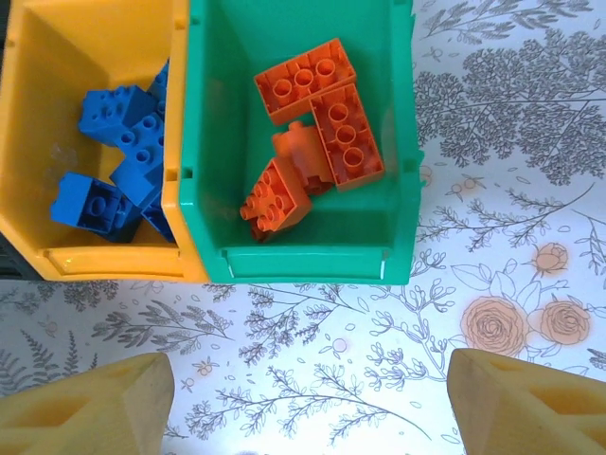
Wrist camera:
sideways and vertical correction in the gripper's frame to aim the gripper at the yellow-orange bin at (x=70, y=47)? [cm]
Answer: left 16 cm; up 8 cm
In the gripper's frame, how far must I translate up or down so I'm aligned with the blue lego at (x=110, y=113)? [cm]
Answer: up 4 cm
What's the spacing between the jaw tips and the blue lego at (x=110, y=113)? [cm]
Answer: 22 cm
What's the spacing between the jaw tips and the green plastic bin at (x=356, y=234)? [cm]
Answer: 16 cm
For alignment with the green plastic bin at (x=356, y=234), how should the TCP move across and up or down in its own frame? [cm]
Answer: right 3 cm; down 4 cm
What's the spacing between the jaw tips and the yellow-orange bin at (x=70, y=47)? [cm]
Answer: 28 cm
